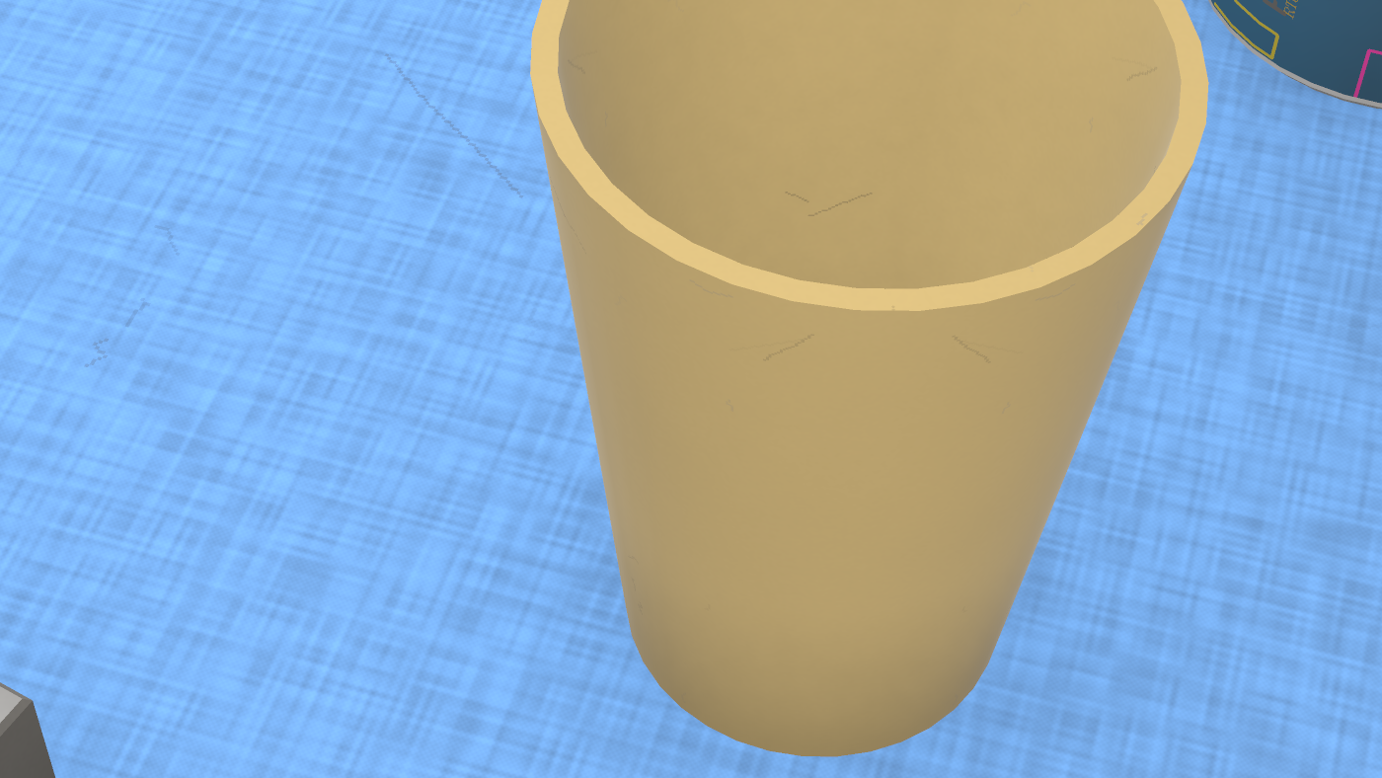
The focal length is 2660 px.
### Can you tell how far the cup seen at <838, 419> is from the camera?
Looks like 28.6 centimetres.

### Can you tell how far point <1128, 410> is from the camera?
Looks like 39.4 centimetres.

### Can you tell how far point <1368, 18> is from the camera?
Looks like 41.8 centimetres.

### Can you tell how far point <281, 621> is from the camera?
Looks like 36.6 centimetres.

### Can you tell how far point <1095, 38> is from the camera?
Looks like 31.3 centimetres.

### Can you tell how far point <986, 8> is from the camera?
Looks like 32.4 centimetres.

### is point <745, 448> closer than 71 centimetres to the camera
Answer yes or no.
Yes.

